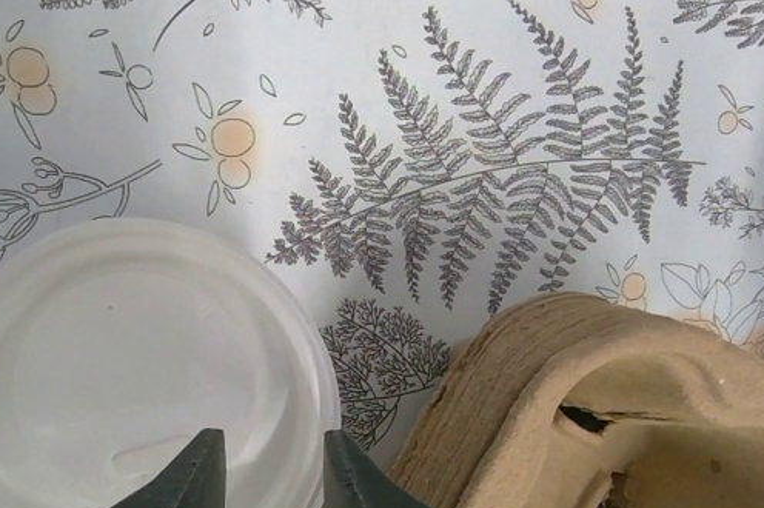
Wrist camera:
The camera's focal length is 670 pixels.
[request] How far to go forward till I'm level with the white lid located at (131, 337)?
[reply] 3.7cm more.
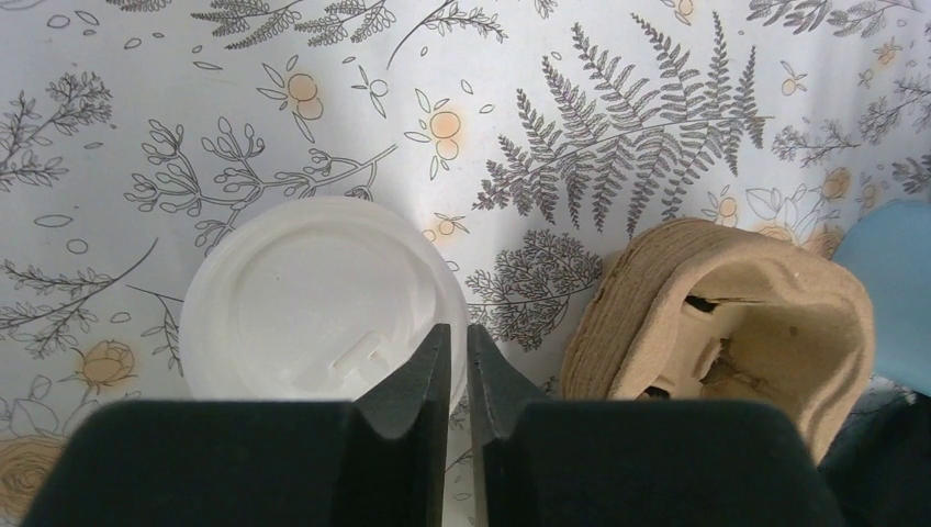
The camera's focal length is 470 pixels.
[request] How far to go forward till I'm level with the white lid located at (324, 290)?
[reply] 3.0cm more.
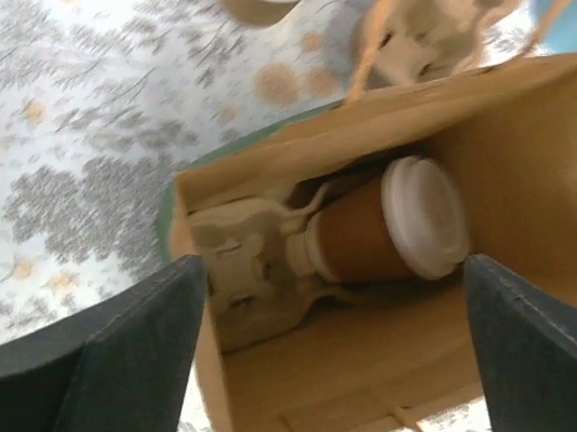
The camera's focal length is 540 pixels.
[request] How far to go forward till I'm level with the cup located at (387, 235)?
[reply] 12.8cm more.
